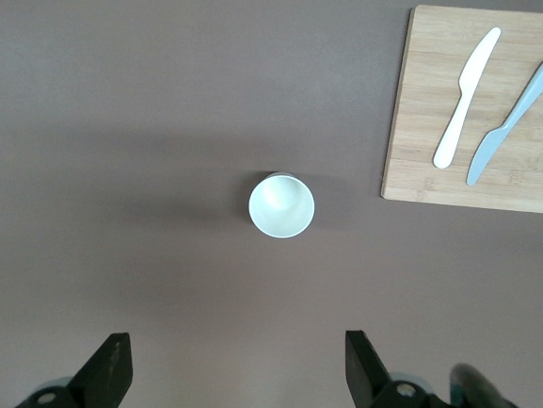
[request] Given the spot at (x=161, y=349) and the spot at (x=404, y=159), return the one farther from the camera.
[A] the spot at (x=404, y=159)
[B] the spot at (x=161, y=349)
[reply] [B]
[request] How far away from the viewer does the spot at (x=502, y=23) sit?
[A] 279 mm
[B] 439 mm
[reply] [B]
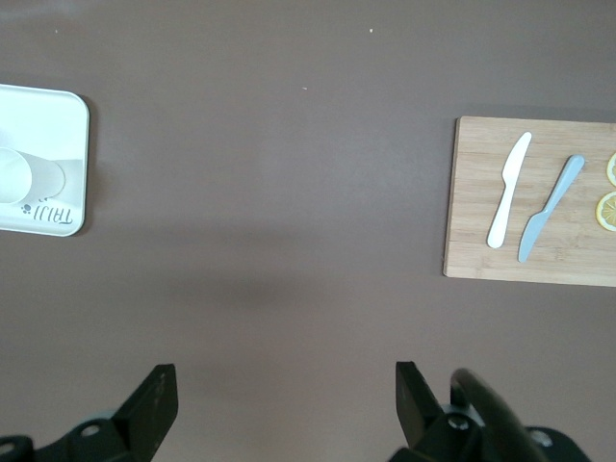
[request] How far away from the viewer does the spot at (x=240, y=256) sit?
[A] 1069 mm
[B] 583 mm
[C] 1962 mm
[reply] [B]
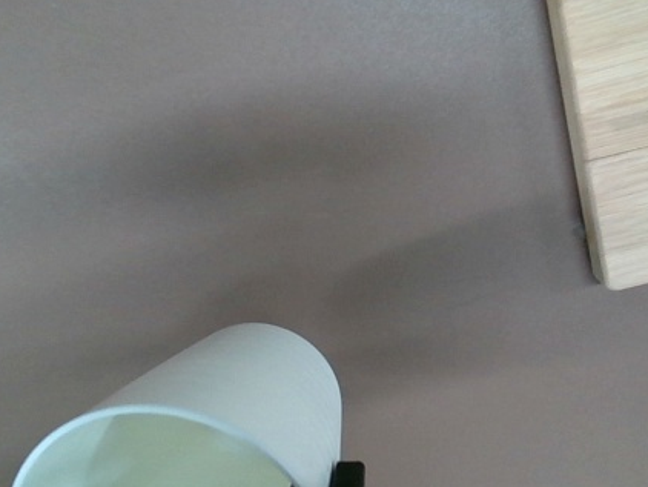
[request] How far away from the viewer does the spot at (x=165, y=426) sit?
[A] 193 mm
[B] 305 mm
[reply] [A]
